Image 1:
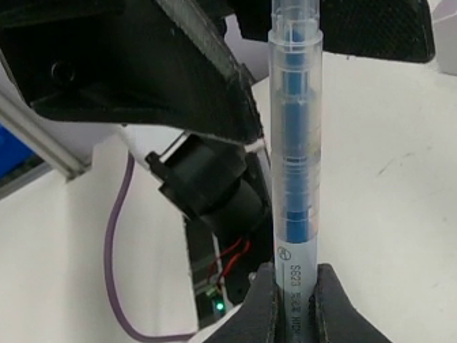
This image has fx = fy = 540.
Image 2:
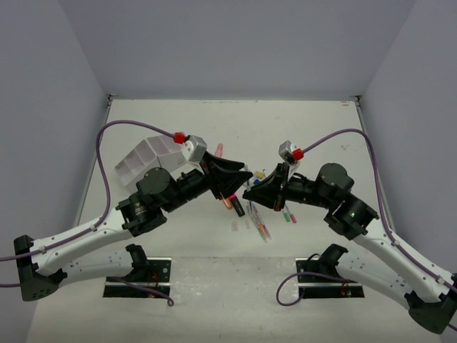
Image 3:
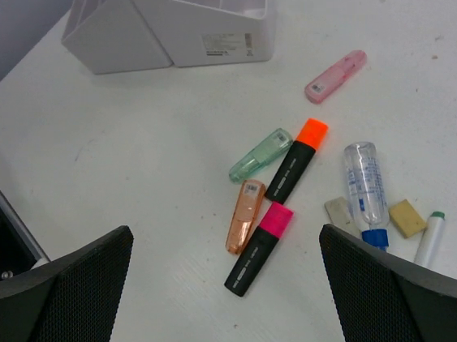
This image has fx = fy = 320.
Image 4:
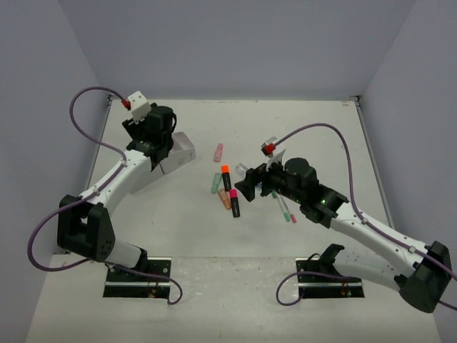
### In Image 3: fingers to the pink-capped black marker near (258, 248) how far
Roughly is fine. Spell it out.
nineteen centimetres

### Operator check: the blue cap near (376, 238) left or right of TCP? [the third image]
right

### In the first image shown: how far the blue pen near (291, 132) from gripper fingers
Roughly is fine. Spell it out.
six centimetres

